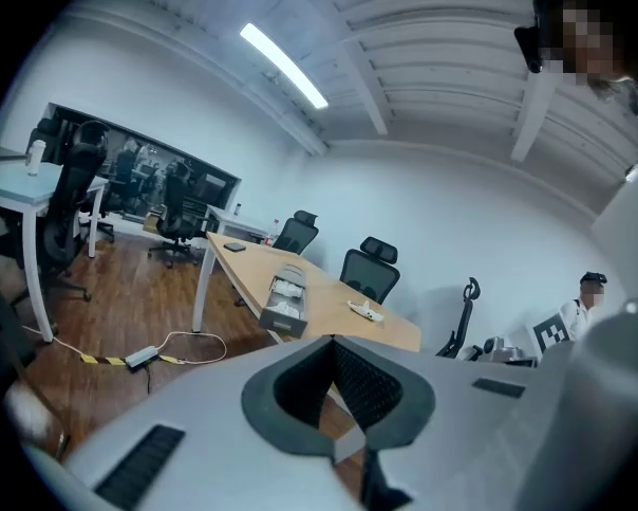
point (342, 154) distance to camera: 242 cm
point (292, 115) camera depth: 197 cm
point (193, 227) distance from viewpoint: 169 cm
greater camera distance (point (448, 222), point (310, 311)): Point (448, 222)
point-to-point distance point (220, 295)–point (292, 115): 266 cm
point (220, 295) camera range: 157 cm
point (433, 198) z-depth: 155 cm
